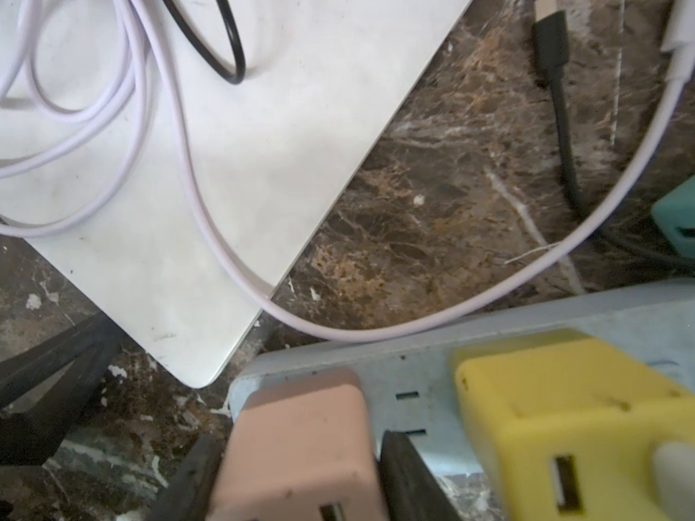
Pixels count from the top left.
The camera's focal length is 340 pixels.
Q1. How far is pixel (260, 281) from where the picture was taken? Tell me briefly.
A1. The depth is 138 mm.

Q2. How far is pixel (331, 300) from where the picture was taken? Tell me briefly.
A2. The depth is 148 mm.

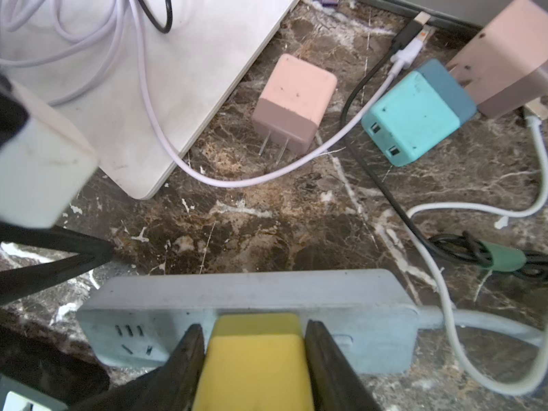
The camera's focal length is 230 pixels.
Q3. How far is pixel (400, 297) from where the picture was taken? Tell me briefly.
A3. The depth is 115 mm.

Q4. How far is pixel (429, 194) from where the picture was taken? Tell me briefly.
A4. The depth is 166 mm.

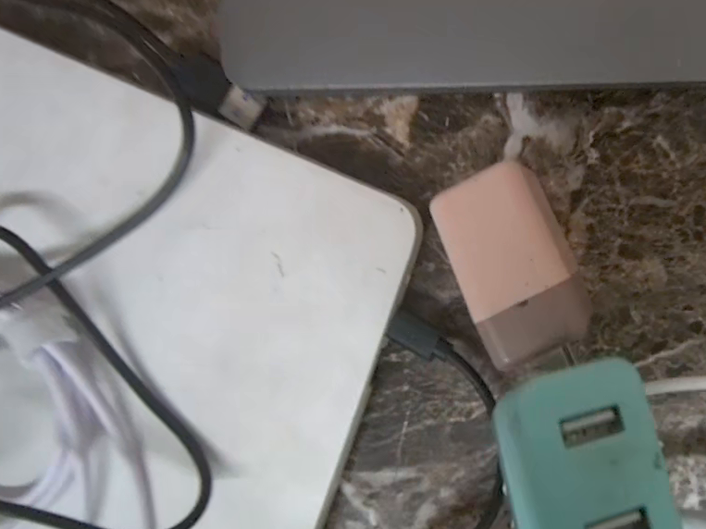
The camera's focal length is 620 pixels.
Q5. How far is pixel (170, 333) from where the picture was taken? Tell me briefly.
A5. The depth is 227 mm.

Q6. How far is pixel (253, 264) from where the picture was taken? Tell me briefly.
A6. The depth is 214 mm.

